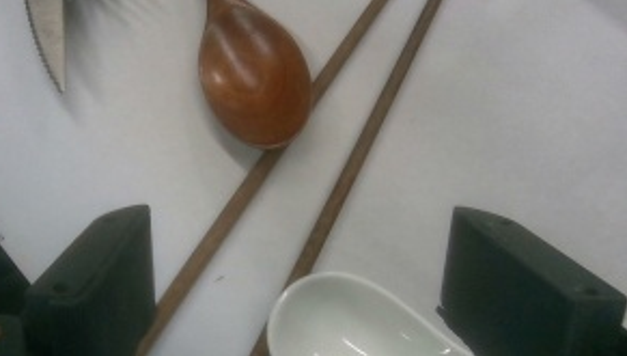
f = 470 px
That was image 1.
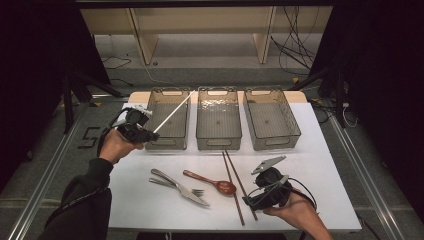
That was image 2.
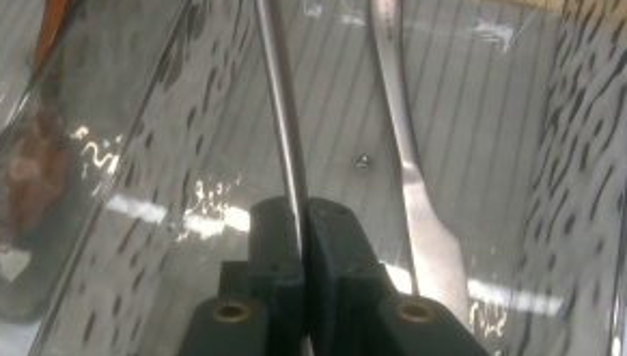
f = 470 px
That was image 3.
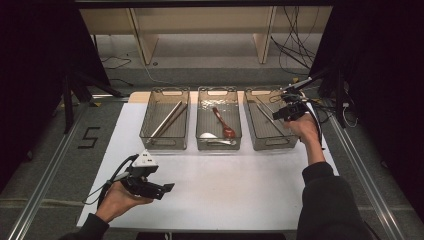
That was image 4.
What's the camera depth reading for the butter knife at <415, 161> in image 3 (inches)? 8.8 inches
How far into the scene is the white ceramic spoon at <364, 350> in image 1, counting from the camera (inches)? 6.3 inches
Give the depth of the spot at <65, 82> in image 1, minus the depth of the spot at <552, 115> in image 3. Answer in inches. -1.2 inches
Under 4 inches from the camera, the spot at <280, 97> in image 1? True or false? false
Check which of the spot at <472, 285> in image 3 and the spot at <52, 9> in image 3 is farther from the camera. the spot at <52, 9> in image 3
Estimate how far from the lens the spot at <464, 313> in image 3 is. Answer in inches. 7.8 inches
